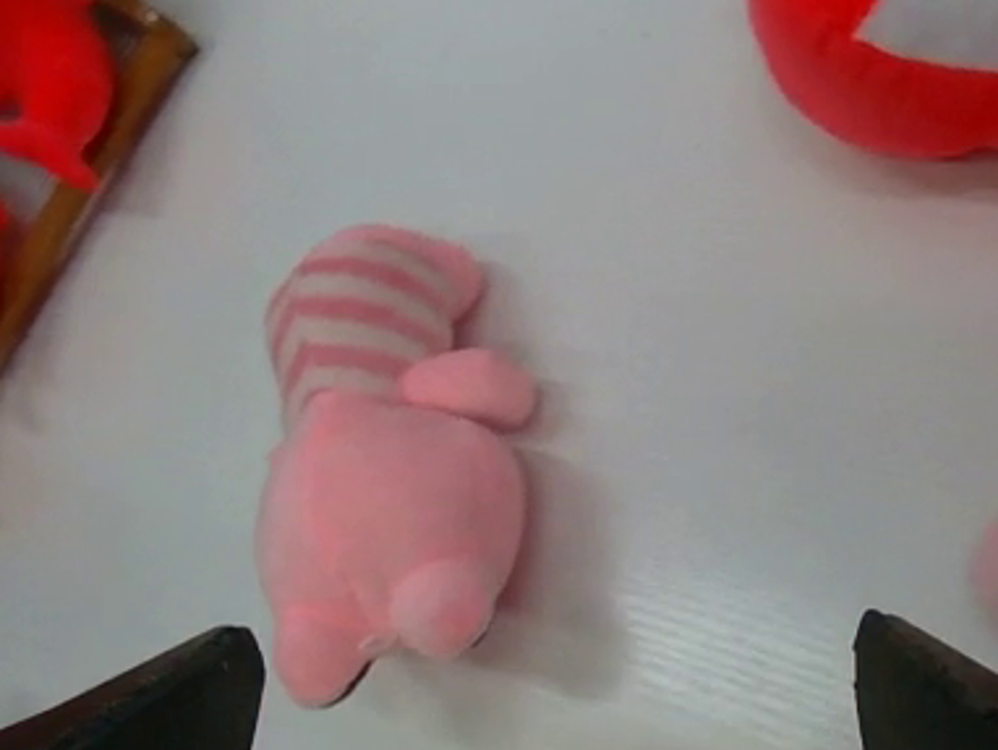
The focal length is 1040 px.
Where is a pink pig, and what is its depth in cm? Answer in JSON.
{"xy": [395, 495], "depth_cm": 35.8}
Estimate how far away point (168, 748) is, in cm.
11.7
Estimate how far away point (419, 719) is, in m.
0.420
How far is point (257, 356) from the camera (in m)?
0.524
